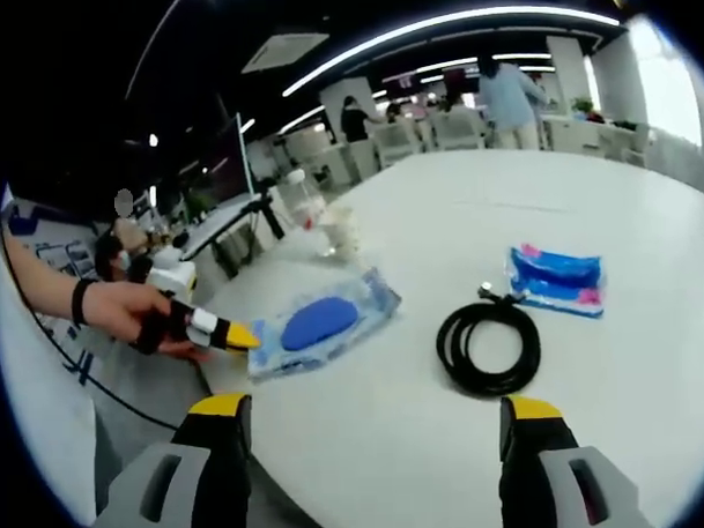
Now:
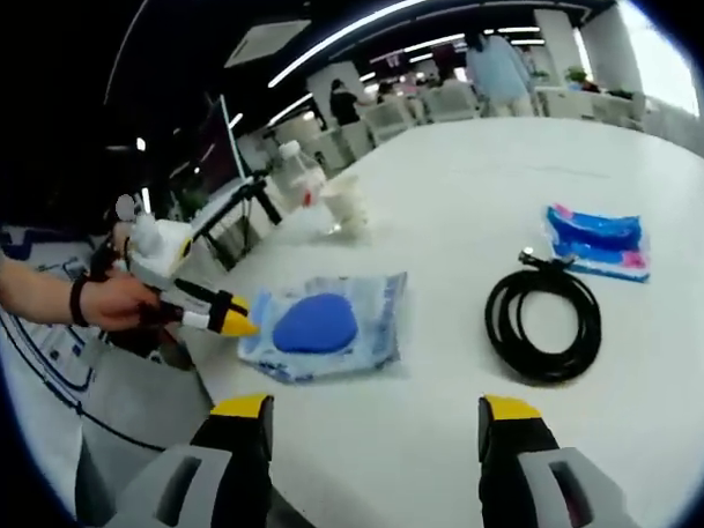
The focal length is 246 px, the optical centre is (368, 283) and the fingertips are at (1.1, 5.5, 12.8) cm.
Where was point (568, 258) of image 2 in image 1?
[520, 294]
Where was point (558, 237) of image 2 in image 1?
[518, 275]
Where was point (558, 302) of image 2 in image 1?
[507, 331]
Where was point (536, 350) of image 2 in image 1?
[478, 370]
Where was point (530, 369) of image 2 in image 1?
[472, 384]
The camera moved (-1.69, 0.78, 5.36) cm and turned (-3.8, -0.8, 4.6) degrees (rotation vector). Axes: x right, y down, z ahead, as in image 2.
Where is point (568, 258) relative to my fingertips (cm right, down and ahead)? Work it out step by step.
Same point in image 1: (520, 294)
Lens distortion: too large to triangulate
Estimated depth: about 16.7 cm
Right of the camera: about 18.0 cm
Down from the camera: about -2.3 cm
Offset = (right, down, depth) - fingertips = (18.0, -2.3, 16.7) - (1.1, 5.5, 12.8) = (16.9, -7.8, 3.9) cm
Between the fingers? no
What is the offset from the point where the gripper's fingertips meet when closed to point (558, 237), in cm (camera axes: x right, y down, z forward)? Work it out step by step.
Same point in image 1: (518, 275)
Lens distortion: too large to triangulate
Estimated depth: about 19.7 cm
Right of the camera: about 19.9 cm
Down from the camera: about -4.8 cm
Offset = (right, down, depth) - fingertips = (19.9, -4.8, 19.7) - (1.1, 5.5, 12.8) = (18.8, -10.3, 6.9) cm
Between the fingers? no
